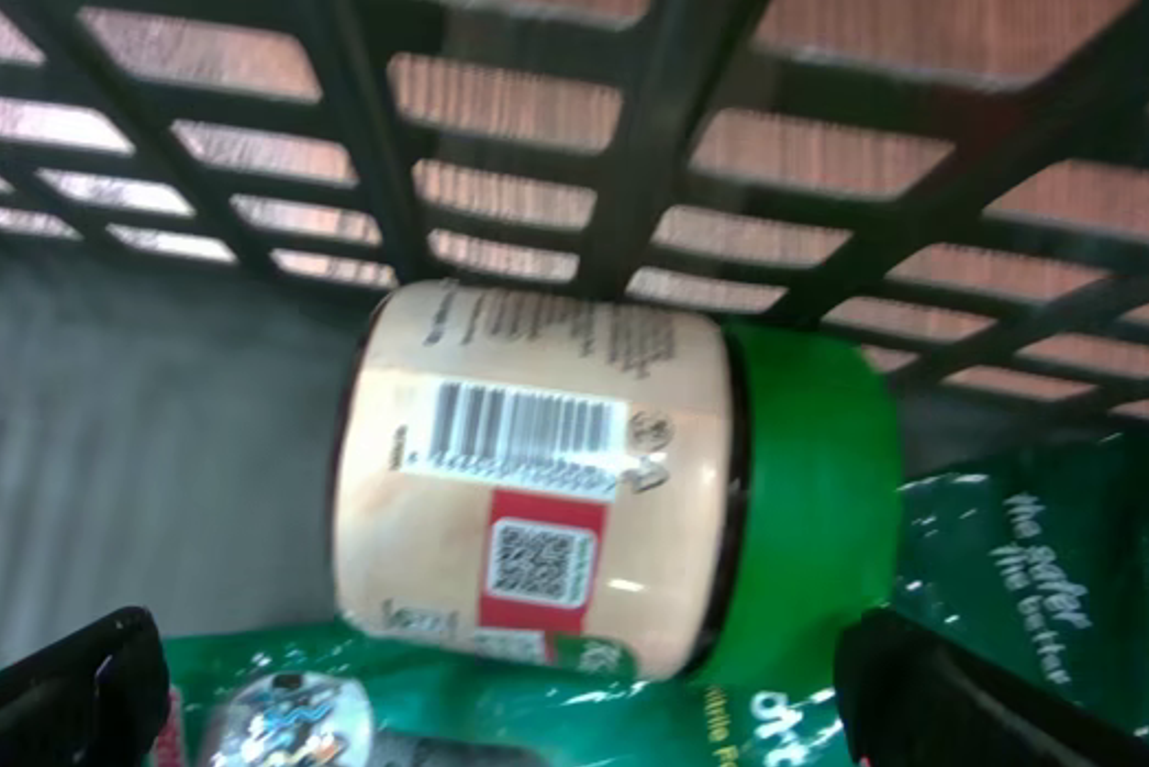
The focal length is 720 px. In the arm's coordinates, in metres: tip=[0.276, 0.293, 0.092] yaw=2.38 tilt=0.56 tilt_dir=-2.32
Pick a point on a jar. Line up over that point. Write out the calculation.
Jar: at (510, 473)
Going straight down, the gripper lands at: (507, 627)
Gap right in the image ~ 0.001 m
Gap up in the image ~ 0.023 m
Image right, in the arm's axes = (cos(yaw), sin(yaw)) = (cos(2.38), sin(2.38)) = (-0.724, 0.690)
Image up, in the arm's axes = (-sin(yaw), cos(yaw)) = (-0.690, -0.724)
Move = gap right * image right + gap up * image up = 0.001 * (-0.724, 0.690) + 0.023 * (-0.690, -0.724) = (-0.017, -0.016) m
New position = tip + move = (0.276, 0.293) + (-0.017, -0.016) = (0.259, 0.277) m
Distance to move = sqrt((-0.017)**2 + (-0.016)**2) = 0.023 m
Lined up before the move (within 0.02 m)? 0.023 >= 0.02, so no
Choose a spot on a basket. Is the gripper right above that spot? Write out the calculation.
Basket: at (532, 108)
Going straight down, the gripper lands at: (507, 627)
Gap right in the image ~ 0.003 m
Gap up in the image ~ 0.065 m
Image right, in the arm's axes = (cos(yaw), sin(yaw)) = (cos(2.38), sin(2.38)) = (-0.724, 0.690)
Image up, in the arm's axes = (-sin(yaw), cos(yaw)) = (-0.690, -0.724)
Move = gap right * image right + gap up * image up = 0.003 * (-0.724, 0.690) + 0.065 * (-0.690, -0.724) = (-0.047, -0.045) m
New position = tip + move = (0.276, 0.293) + (-0.047, -0.045) = (0.229, 0.248) m
Distance to move = sqrt((-0.047)**2 + (-0.045)**2) = 0.065 m
Lined up (within 0.02 m)? 0.065 >= 0.02, so no
